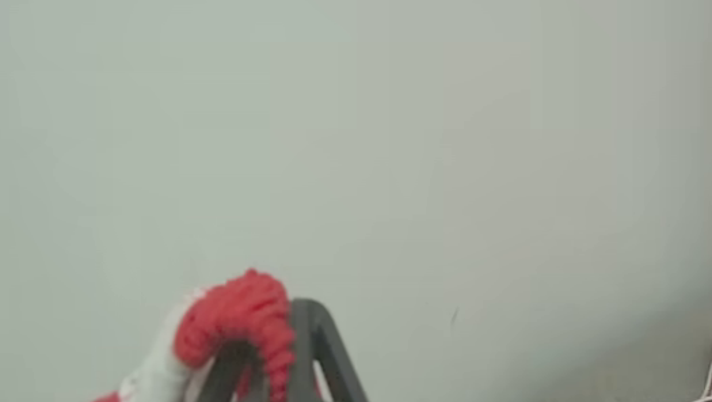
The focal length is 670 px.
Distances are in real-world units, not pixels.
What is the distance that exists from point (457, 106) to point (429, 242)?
129 millimetres

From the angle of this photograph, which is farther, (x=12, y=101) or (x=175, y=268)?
(x=175, y=268)

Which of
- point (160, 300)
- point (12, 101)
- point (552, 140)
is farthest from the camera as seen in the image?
point (552, 140)

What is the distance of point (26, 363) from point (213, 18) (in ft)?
0.954

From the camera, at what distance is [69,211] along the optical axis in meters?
0.452

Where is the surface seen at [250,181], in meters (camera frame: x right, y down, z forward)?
(-0.084, -0.016, 0.530)

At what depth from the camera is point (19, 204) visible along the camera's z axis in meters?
0.432

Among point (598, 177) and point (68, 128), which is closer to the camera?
point (68, 128)

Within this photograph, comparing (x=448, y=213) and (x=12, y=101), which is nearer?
(x=12, y=101)

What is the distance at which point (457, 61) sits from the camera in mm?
632

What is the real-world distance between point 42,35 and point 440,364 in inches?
18.90

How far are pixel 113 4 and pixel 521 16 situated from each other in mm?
387

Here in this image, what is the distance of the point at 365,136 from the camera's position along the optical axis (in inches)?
23.13

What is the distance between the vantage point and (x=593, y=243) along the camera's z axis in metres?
0.784

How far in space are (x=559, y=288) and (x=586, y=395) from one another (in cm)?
21.5

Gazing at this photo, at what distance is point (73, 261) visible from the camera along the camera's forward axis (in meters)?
0.458

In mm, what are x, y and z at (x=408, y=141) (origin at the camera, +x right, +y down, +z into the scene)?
(48, -52, 614)

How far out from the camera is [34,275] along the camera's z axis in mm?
442

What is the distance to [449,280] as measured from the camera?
2.195 ft

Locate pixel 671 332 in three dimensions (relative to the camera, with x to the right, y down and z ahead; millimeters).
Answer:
(305, 128, 652)

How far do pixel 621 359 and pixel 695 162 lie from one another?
361 millimetres

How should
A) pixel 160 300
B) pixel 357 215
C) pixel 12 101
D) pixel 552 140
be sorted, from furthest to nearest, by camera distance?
pixel 552 140
pixel 357 215
pixel 160 300
pixel 12 101

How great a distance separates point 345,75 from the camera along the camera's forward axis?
56.6 cm
